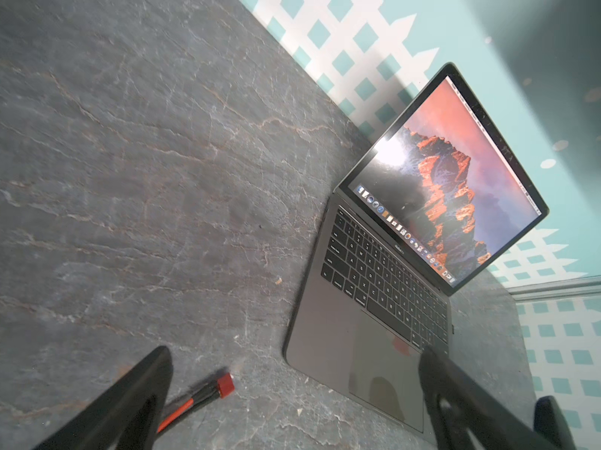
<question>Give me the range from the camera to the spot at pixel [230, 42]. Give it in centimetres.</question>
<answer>Approximately 33.2 cm</answer>
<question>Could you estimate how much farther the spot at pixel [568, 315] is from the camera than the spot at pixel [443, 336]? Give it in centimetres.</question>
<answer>Approximately 25.2 cm</answer>
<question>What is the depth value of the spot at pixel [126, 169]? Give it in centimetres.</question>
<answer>Approximately 20.4 cm</answer>
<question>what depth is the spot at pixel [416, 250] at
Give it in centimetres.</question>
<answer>Approximately 40.5 cm</answer>
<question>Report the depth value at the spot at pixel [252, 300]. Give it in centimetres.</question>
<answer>Approximately 23.8 cm</answer>
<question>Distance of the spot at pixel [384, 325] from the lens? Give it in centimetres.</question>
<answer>Approximately 34.1 cm</answer>
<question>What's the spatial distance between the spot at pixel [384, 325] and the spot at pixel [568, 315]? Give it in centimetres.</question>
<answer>Approximately 66.7 cm</answer>
